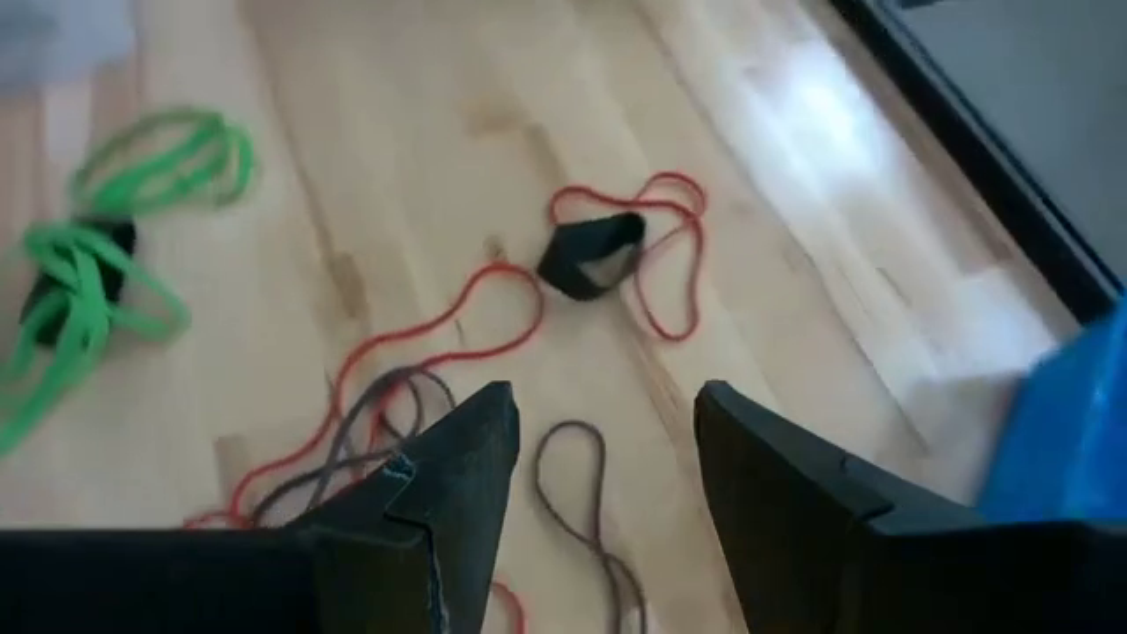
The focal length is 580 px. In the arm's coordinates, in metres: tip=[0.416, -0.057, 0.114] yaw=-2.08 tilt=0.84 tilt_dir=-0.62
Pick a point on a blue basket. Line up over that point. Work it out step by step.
Blue basket: pixel (1059, 472)
Going straight down, the gripper lands at: (550, 506)
Gap right in the picture ≈ 0.176 m
Gap up in the picture ≈ 0.008 m
Picture right, in the arm's axes = (cos(yaw), sin(yaw)) = (cos(-2.08), sin(-2.08)) = (-0.487, -0.873)
Picture up, in the arm's axes = (-sin(yaw), cos(yaw)) = (0.873, -0.487)
Move = gap right · picture right + gap up · picture up = 0.176 · (-0.487, -0.873) + 0.008 · (0.873, -0.487) = (-0.079, -0.158) m
New position = tip + move = (0.416, -0.057) + (-0.079, -0.158) = (0.337, -0.215) m
Distance to move = √((-0.079)² + (-0.158)²) = 0.177 m
Lined up before moving (within 0.02 m)? 0.177 ≥ 0.02, so no
